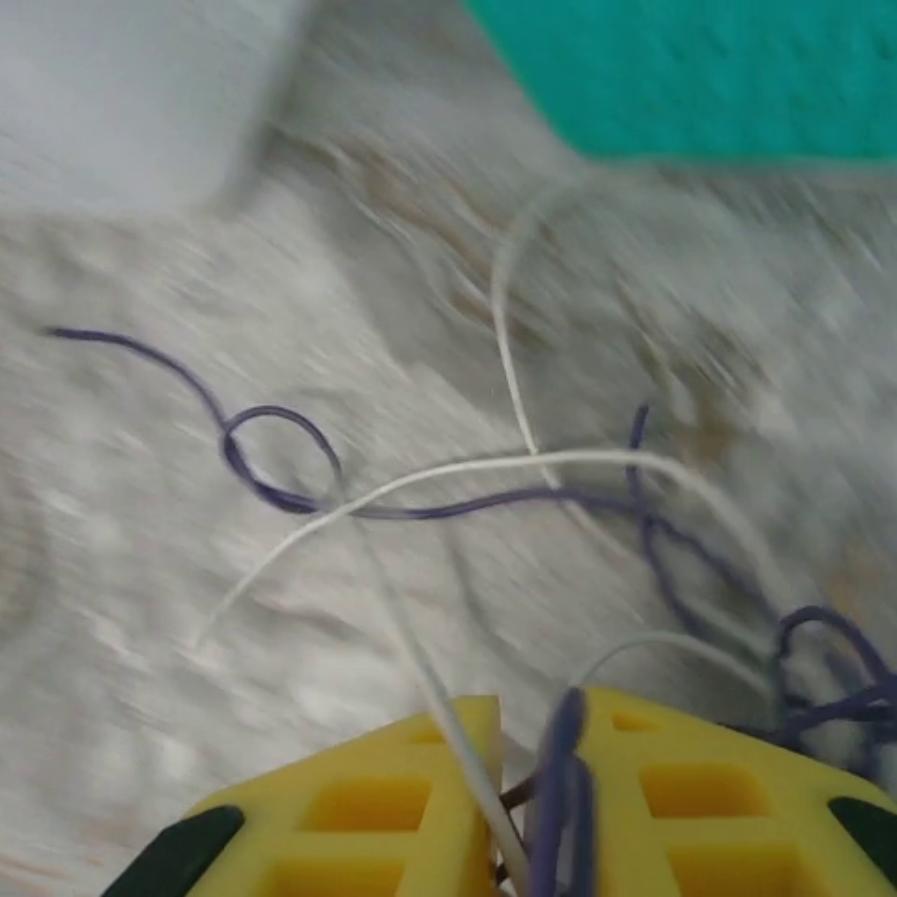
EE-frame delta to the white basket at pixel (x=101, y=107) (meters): 0.078 left; 0.072 up; 0.077 forward
